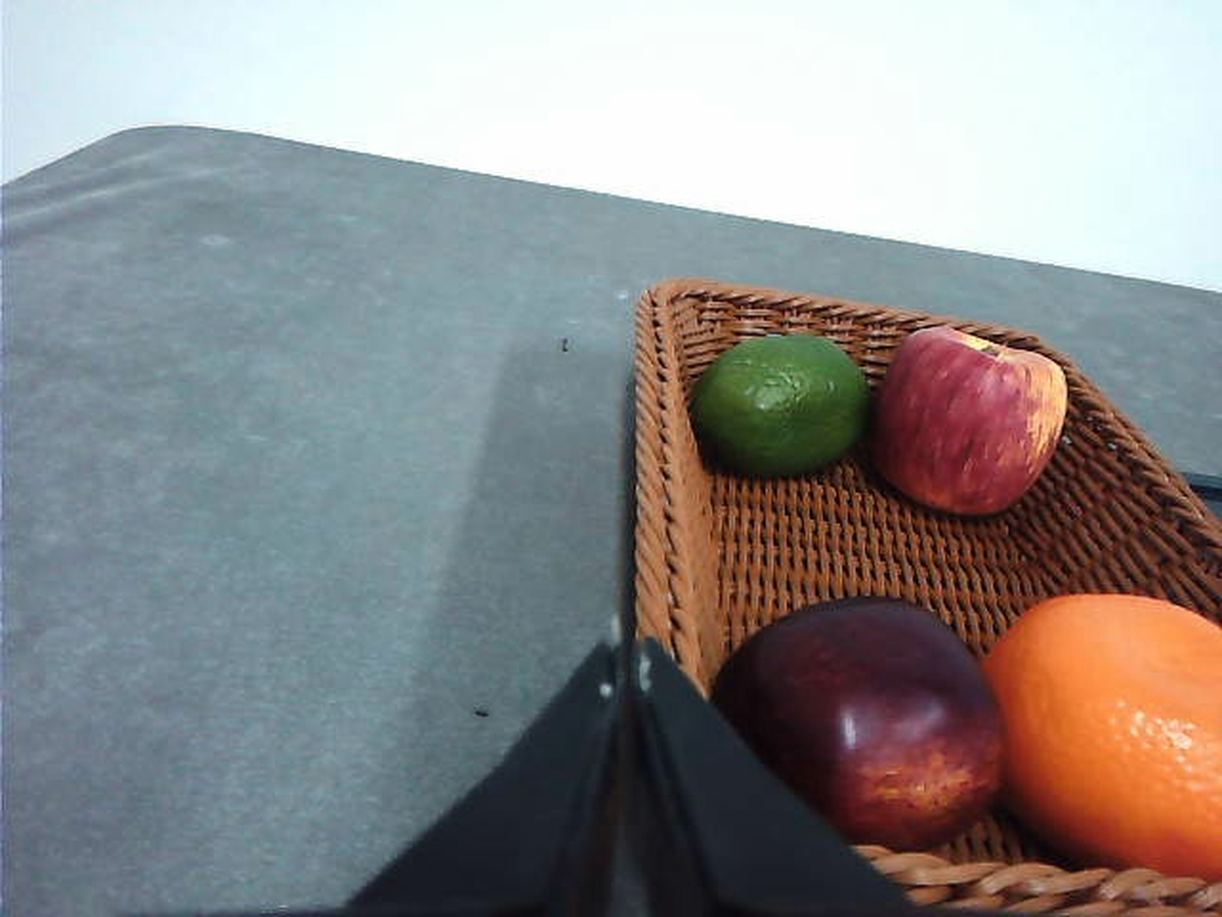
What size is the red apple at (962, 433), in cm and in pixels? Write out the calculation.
Actual span ≈ 6.8 cm
Edge pixels: (940, 509), (990, 342)
Span in pixels = √((990 − 940)² + (509 − 342)²) = 174 px
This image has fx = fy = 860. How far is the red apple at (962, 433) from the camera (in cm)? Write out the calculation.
Depth = focal length × actual span ÷ span in pixels = 860 × 6.8 ÷ 174 = 33.6 cm
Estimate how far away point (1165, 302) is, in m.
0.713
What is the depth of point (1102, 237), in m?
0.719
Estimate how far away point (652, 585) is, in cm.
21.9
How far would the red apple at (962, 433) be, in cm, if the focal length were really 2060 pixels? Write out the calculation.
Depth = focal length × actual span ÷ span in pixels = 2060 × 6.8 ÷ 174 = 80.5 cm
